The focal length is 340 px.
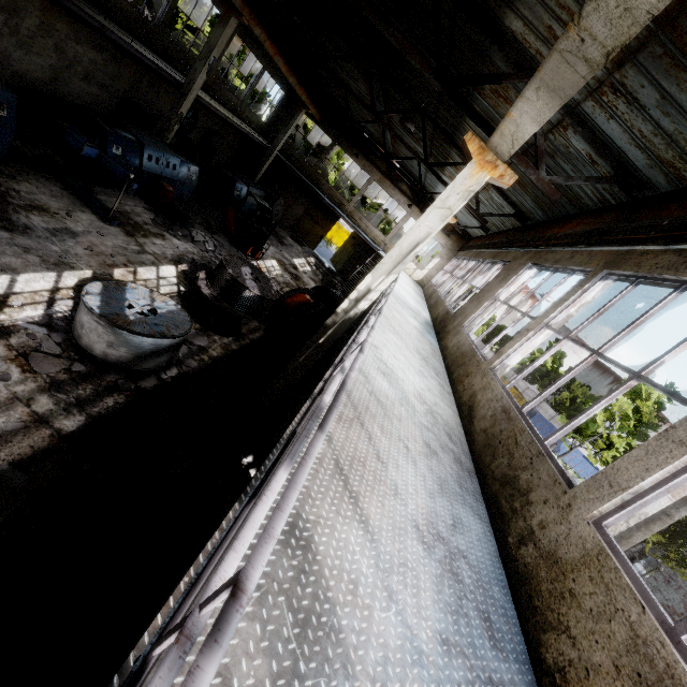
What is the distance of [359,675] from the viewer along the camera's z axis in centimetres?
160

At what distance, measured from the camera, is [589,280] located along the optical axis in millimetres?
6242

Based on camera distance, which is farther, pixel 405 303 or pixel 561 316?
pixel 405 303

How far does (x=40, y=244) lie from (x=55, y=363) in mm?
3799

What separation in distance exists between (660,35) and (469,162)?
2.70 m

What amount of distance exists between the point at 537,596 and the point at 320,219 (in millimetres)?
29499

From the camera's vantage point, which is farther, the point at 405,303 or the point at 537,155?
the point at 405,303

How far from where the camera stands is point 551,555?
303cm

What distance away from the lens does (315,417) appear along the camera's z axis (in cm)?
216

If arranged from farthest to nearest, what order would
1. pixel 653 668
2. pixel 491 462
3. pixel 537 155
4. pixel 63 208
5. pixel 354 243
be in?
pixel 354 243
pixel 63 208
pixel 537 155
pixel 491 462
pixel 653 668

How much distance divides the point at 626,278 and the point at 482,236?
1854 cm

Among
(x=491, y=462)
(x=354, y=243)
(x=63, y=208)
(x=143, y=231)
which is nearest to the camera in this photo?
(x=491, y=462)

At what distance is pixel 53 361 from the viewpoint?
618cm

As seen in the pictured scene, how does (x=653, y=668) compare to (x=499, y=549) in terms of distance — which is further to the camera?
(x=499, y=549)

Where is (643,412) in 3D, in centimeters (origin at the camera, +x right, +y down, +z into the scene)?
(2179, 503, 2495)

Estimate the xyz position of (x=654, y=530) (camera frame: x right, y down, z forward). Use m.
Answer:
(6.26, 3.77, 6.92)

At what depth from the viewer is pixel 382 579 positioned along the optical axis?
2141mm

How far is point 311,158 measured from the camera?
30922 mm

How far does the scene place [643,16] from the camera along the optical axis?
2.43 metres

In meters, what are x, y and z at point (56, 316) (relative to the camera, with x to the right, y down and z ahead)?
(-5.78, -0.55, 6.92)

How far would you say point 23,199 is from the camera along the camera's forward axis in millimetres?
8734

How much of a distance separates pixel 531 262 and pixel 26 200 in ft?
44.7

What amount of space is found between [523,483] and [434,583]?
203 centimetres
